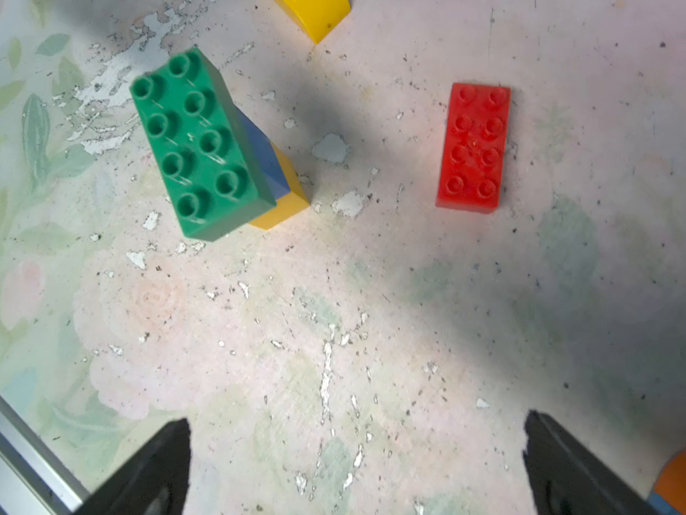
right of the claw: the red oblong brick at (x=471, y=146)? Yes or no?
yes
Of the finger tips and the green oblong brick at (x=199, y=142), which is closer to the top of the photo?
the green oblong brick at (x=199, y=142)
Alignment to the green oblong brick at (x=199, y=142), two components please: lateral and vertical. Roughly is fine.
left 55 mm, up 51 mm
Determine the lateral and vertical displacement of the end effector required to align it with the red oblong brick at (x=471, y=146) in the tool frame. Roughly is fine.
right 66 mm, up 31 mm
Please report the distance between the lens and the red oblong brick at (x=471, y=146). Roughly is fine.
202 mm
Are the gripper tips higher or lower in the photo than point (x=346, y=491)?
higher
